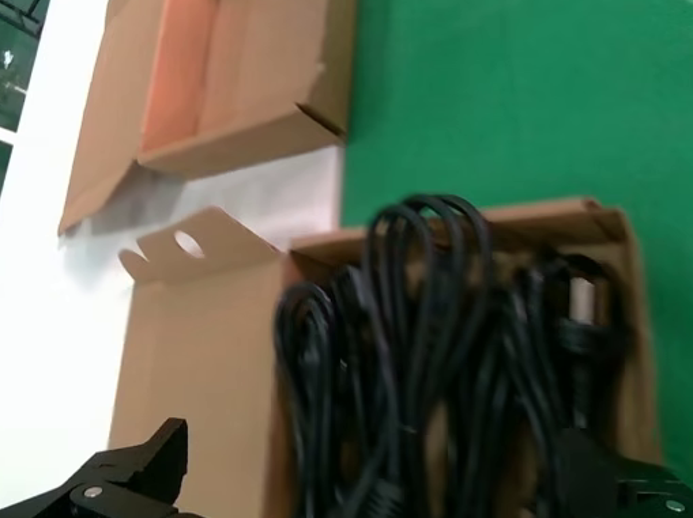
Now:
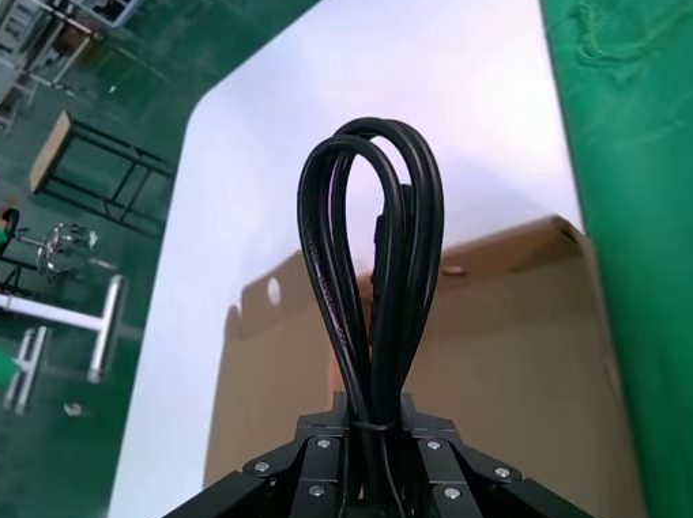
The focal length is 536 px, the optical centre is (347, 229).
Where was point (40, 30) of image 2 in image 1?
out of view
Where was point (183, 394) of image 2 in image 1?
[63, 78]
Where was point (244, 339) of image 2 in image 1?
[111, 11]
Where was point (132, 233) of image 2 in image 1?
hidden
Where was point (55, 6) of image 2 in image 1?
out of view
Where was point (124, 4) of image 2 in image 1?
out of view
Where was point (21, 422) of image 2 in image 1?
out of view
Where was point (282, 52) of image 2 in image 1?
out of view
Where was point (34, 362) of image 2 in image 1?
out of view
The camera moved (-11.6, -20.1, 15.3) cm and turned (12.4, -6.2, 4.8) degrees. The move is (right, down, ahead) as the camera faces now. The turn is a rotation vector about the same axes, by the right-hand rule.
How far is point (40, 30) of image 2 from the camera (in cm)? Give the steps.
Same point in image 1: out of view, so can't triangulate
Depth by eye ≈ 418.0 cm
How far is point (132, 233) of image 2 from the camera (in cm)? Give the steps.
Same point in image 1: hidden, so can't triangulate
Depth by eye ≈ 284.9 cm
